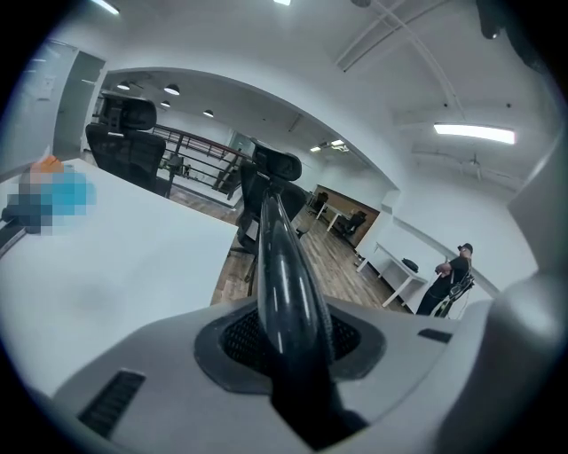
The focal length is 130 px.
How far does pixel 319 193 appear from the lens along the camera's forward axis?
5.585 meters

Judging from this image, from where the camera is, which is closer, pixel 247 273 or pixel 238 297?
pixel 238 297

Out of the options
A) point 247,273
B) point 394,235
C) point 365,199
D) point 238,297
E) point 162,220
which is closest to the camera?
point 162,220

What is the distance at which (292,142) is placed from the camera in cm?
532.8

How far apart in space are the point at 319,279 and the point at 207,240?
5.669 ft

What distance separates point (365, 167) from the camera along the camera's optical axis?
4.483 m

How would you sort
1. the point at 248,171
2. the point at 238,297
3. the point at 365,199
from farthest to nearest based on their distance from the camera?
the point at 365,199, the point at 238,297, the point at 248,171

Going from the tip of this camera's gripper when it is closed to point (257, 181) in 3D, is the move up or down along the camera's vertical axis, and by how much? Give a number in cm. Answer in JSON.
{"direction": "up", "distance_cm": 35.1}

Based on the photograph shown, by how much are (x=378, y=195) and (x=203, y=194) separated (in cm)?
469.3

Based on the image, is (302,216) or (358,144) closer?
(358,144)

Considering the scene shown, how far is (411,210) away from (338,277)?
255.4 centimetres

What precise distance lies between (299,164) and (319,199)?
17.061ft

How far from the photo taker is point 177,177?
7.590 ft

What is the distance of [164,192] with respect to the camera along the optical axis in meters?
0.992

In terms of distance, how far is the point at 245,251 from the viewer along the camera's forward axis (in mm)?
1397

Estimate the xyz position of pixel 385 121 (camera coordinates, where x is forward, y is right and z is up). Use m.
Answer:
(2.052, 2.160, 2.357)

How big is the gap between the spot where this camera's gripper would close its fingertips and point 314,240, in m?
3.048

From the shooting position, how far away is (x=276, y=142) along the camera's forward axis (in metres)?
5.285

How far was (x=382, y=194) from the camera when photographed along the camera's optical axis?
11.617ft

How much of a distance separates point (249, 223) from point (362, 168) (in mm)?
5352

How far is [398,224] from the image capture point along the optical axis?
2.878m

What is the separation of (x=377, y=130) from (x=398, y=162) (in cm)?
98.9

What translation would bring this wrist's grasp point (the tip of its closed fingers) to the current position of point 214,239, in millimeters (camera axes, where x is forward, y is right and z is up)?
(258, -222, 20)

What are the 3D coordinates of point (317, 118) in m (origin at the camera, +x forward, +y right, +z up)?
(1.963, 0.543, 1.968)

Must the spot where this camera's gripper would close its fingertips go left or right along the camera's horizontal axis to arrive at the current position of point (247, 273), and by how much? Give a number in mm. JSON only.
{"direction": "left", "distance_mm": 376}

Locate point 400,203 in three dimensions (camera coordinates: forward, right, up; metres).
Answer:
(2.880, 2.999, 0.661)

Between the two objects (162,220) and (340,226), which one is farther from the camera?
(340,226)
